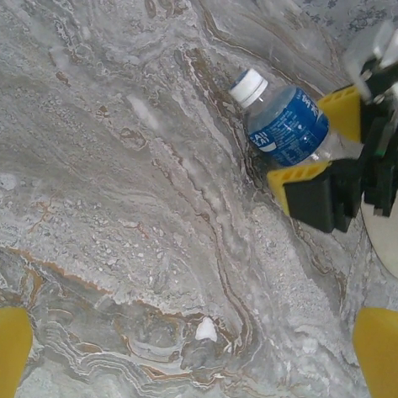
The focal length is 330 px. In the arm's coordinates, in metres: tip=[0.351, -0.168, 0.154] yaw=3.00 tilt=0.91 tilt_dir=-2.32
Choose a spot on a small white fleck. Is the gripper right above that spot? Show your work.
Small white fleck: at (205, 330)
Spot straight below the gripper: (58, 306)
Error right in the picture ≈ 0.114 m
Error up in the picture ≈ -0.020 m
Picture right, in the arm's axes = (cos(yaw), sin(yaw)) = (cos(3.00), sin(3.00)) = (-0.990, 0.141)
Picture up, in the arm's axes = (-sin(yaw), cos(yaw)) = (-0.141, -0.990)
Move = error right × picture right + error up × picture up = 0.114 × (-0.990, 0.141) + (-0.020) × (-0.141, -0.990) = (-0.110, 0.036) m
New position = tip + move = (0.351, -0.168) + (-0.110, 0.036) = (0.241, -0.132) m
Distance to move = √((-0.110)² + 0.036²) = 0.116 m
Lined up (within 0.02 m)? 0.116 ≥ 0.02, so no
